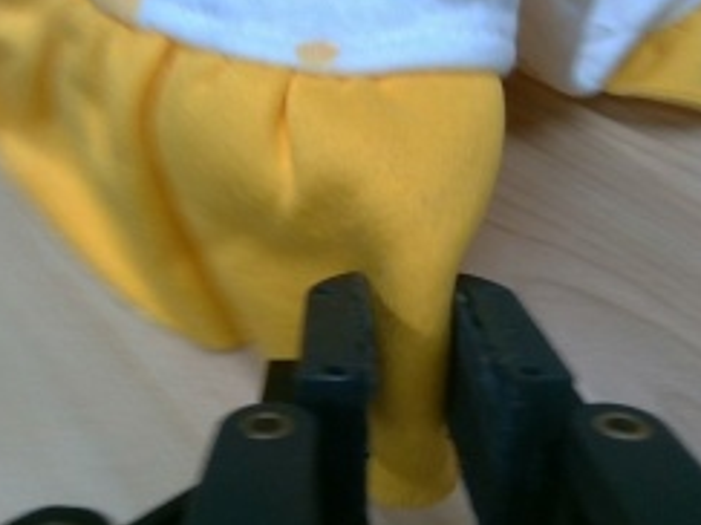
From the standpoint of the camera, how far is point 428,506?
0.12 m

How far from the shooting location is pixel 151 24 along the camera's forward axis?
0.13m

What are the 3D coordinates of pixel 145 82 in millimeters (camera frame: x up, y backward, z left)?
(35, -124, 40)

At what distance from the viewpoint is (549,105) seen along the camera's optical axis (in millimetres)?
169

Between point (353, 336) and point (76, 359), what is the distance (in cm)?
10.2

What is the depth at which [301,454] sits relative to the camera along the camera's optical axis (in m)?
0.06

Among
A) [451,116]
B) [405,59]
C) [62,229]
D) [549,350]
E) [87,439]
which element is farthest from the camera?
[62,229]

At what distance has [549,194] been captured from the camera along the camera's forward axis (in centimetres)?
15.6

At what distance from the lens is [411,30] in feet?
0.40

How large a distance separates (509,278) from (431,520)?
0.06 metres

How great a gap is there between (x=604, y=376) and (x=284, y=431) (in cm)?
8.9

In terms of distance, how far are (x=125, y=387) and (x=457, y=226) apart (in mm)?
96

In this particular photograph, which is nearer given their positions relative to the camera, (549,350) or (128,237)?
(549,350)

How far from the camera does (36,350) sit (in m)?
0.16

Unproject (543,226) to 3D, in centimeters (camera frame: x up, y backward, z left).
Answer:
(0.9, -15.2, -4.7)

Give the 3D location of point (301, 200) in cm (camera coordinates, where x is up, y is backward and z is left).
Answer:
(1.0, -9.9, 0.8)

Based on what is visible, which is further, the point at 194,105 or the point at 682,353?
the point at 682,353

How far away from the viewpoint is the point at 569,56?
15.5 centimetres

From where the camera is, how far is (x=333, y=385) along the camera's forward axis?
0.238 feet

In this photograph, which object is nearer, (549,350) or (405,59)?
(549,350)

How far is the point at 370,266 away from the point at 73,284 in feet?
0.34

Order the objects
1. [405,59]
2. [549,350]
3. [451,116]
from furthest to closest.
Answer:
[405,59], [451,116], [549,350]

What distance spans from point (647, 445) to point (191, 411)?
0.11 m
